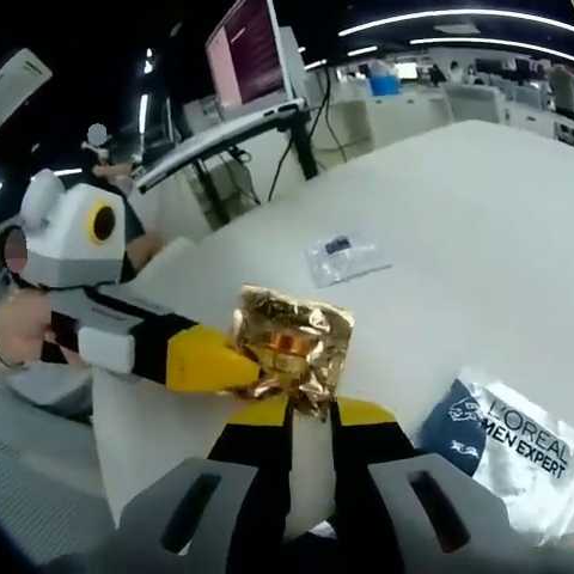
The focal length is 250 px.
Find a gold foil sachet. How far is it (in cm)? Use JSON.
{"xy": [298, 340], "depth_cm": 13.0}
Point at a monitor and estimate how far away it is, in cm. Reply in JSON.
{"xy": [258, 89], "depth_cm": 32.7}
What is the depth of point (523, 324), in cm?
12.4
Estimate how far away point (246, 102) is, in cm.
38.4
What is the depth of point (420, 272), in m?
0.183
